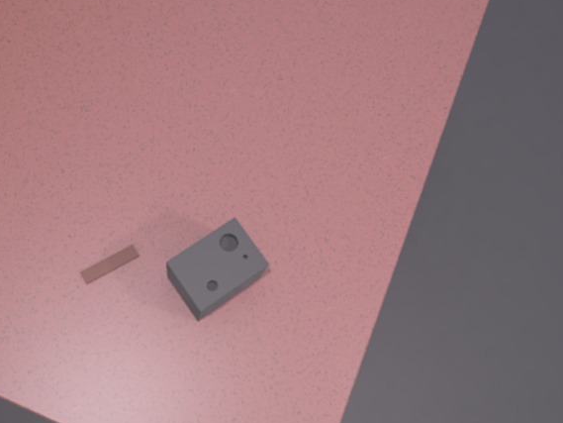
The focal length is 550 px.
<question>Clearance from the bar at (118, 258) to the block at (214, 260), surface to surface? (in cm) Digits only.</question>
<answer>4</answer>
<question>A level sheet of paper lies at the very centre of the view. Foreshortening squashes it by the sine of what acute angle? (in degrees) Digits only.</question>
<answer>69</answer>
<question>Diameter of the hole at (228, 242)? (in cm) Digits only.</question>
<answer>2</answer>
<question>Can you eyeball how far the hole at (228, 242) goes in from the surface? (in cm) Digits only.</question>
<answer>1</answer>
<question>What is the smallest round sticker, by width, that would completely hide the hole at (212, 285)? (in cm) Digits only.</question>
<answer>1</answer>
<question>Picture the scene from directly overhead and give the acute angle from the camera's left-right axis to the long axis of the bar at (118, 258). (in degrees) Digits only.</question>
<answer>33</answer>
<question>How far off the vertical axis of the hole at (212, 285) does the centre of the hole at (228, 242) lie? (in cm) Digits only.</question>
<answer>5</answer>
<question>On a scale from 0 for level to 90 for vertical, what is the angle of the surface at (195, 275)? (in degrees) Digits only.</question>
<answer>0</answer>
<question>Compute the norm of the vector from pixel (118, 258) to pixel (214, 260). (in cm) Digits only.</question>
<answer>13</answer>
